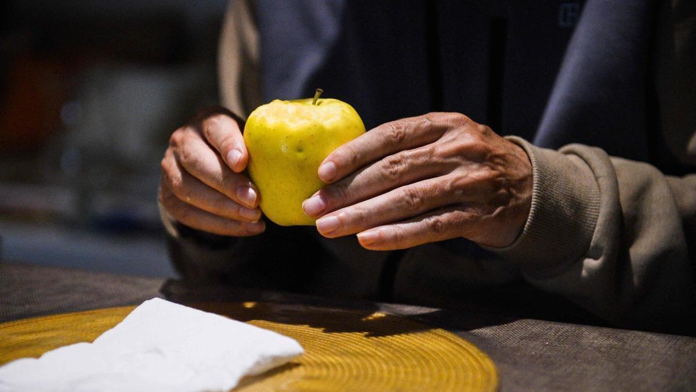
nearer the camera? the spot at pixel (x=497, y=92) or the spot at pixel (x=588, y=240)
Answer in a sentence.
Between the spot at pixel (x=497, y=92) and the spot at pixel (x=588, y=240), the one that comes first in depth is the spot at pixel (x=588, y=240).
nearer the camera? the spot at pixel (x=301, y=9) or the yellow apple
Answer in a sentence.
Between the spot at pixel (x=301, y=9) and the yellow apple, the one that comes first in depth is the yellow apple.
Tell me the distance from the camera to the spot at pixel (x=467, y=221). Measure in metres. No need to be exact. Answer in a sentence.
Judging by eye, the spot at pixel (x=467, y=221) is 0.70 m from the camera.
